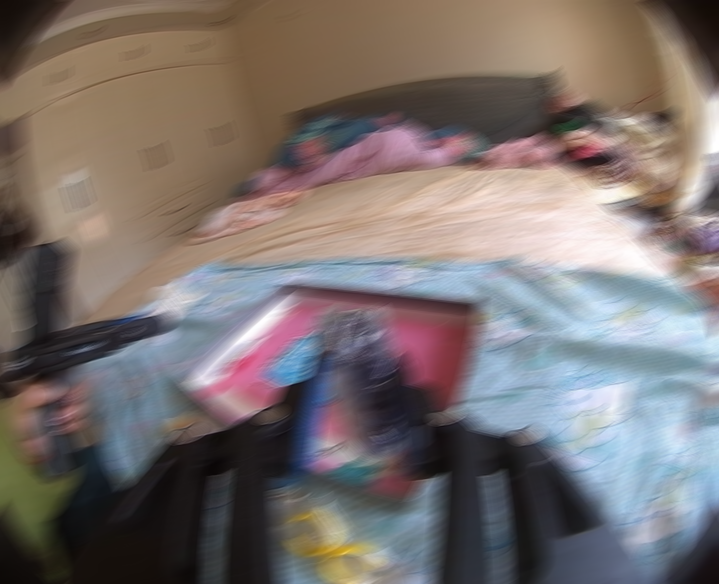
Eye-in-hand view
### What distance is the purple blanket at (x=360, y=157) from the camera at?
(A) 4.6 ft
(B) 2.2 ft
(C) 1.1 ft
(A)

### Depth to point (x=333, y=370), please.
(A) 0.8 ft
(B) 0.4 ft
(B)

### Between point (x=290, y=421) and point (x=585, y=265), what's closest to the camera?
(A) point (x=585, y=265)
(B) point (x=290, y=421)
(B)

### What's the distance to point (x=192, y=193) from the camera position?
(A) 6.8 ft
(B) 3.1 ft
(A)

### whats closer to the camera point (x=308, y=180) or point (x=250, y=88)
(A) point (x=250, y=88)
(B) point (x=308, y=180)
(B)

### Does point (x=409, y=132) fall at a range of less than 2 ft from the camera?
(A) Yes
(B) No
(B)

